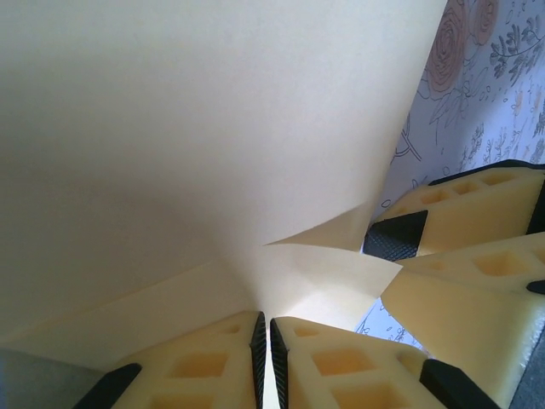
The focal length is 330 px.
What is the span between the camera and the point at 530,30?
0.20m

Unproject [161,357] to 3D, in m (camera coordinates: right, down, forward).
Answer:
(-0.023, 0.031, 0.067)

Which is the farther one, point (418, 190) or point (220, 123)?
point (418, 190)

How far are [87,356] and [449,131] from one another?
0.16 metres

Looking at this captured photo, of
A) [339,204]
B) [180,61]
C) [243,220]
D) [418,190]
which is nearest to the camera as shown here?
[180,61]

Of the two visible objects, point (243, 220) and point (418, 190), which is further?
point (418, 190)

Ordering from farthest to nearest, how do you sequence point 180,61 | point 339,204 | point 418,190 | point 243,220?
point 418,190 → point 339,204 → point 243,220 → point 180,61

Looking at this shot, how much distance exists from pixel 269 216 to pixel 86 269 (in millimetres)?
44

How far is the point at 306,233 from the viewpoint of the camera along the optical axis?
0.10 meters

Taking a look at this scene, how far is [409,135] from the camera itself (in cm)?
12.9

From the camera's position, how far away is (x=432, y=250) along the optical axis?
126 millimetres

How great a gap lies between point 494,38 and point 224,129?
0.17 m

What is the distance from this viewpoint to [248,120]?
0.247 ft

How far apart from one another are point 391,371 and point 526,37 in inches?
9.20

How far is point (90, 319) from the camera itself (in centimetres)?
6.2

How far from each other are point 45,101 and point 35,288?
3.0 centimetres

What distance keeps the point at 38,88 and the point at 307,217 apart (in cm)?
7.1

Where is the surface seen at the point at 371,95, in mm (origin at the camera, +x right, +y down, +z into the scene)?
(31, -35, 106)

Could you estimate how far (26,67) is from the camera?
0.05 metres

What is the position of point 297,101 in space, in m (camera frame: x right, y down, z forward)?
(0.006, -0.026, 0.084)

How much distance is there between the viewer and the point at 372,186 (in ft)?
0.39

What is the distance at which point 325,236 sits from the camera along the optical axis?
10.8 cm

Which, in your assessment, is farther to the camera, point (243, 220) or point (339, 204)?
point (339, 204)
